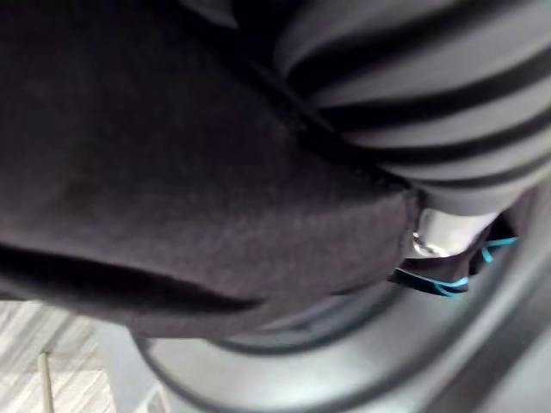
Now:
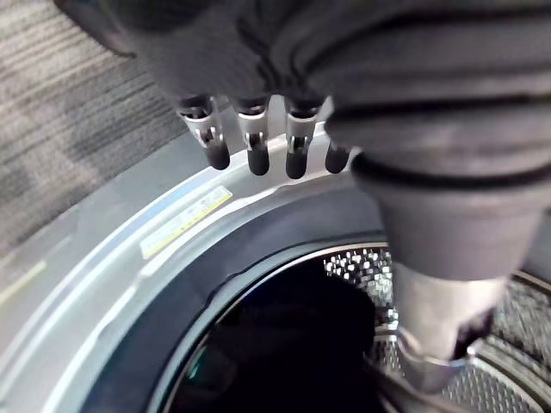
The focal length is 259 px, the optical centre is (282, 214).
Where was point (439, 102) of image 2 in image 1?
on the gripper
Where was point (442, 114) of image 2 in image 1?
on the gripper
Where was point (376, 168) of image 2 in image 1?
on the gripper
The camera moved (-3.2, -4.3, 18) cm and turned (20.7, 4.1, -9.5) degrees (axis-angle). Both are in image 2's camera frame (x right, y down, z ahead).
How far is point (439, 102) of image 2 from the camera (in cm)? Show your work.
Same point in image 1: it moves with the camera, so can't triangulate
Depth by eye: about 4.8 cm
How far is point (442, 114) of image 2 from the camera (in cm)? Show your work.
Same point in image 1: it moves with the camera, so can't triangulate
Depth by eye: about 4.7 cm
